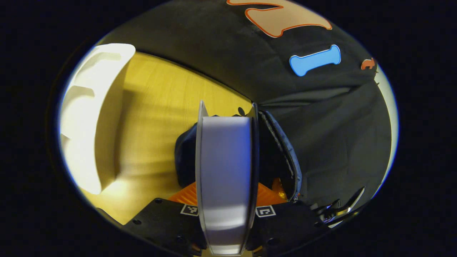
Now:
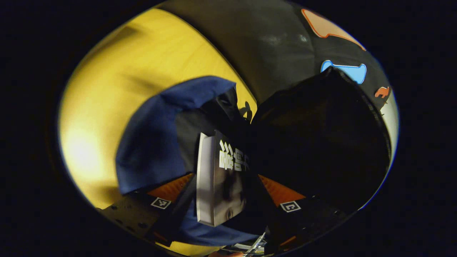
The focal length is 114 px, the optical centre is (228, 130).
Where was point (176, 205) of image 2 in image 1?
on the gripper
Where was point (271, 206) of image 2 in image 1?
on the gripper
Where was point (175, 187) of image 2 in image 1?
on the gripper
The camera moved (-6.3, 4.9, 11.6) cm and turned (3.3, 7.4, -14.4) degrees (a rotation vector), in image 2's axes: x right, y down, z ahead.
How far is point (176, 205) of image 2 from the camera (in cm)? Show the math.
In image 1: it moves with the camera, so can't triangulate
Depth: about 6.5 cm
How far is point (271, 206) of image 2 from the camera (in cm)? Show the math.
In image 1: it moves with the camera, so can't triangulate
Depth: about 7.1 cm
